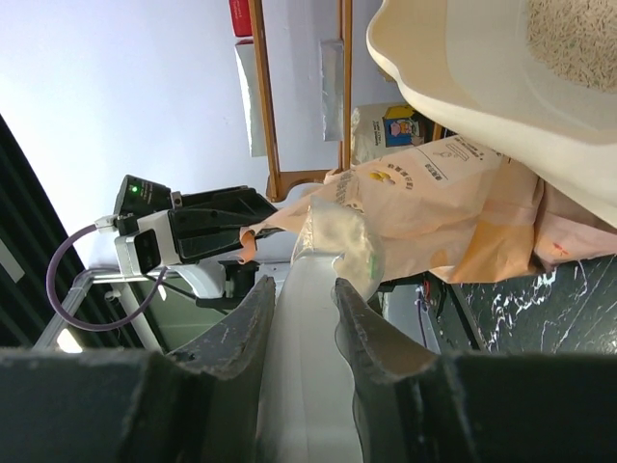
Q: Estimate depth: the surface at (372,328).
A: Approx. 9.9 centimeters
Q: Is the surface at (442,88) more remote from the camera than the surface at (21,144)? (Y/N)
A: N
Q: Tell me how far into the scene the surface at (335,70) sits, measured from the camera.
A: Approx. 62.2 centimeters
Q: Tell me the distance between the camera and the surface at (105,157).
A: Approx. 92.3 centimeters
